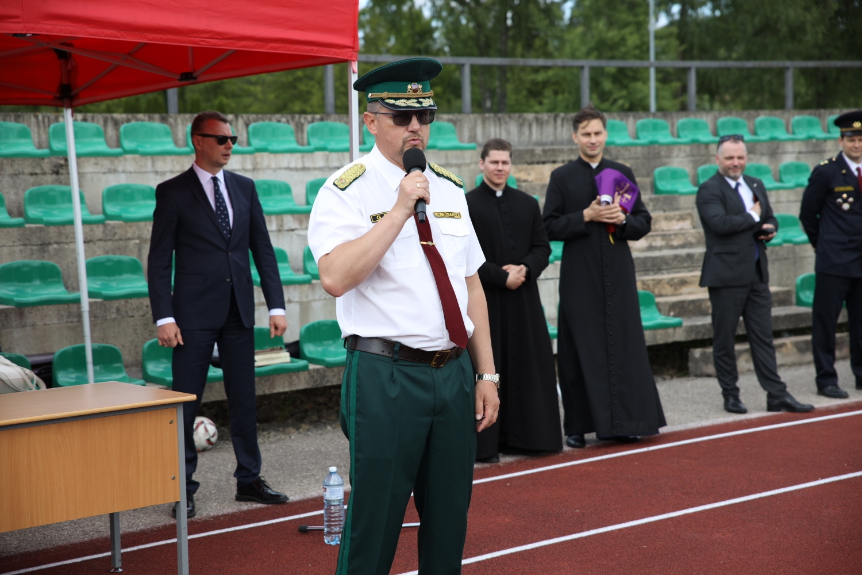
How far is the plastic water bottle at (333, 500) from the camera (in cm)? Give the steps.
Edge pixels: (333, 466), (334, 544)
Actual span ~ 39.5 cm
Span in the image = sqrt((334 - 333)**2 + (544 - 466)**2) = 78 px
Focal length ~ 850 px
Depth = focal length * actual span / span in the image = 850 * 39.5 / 78 = 430.4 cm
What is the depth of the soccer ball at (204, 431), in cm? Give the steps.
Edge pixels: (203, 416), (203, 451)
Actual span ~ 24.7 cm
Span in the image = 451 - 416 = 35 px
Depth = focal length * actual span / span in the image = 850 * 24.7 / 35 = 599.9 cm
